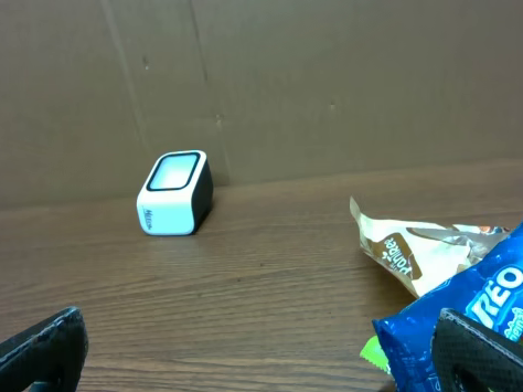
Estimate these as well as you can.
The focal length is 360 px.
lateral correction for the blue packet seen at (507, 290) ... right
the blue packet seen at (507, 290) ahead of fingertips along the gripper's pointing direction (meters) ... 0.105
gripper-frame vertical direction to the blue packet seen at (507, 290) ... down
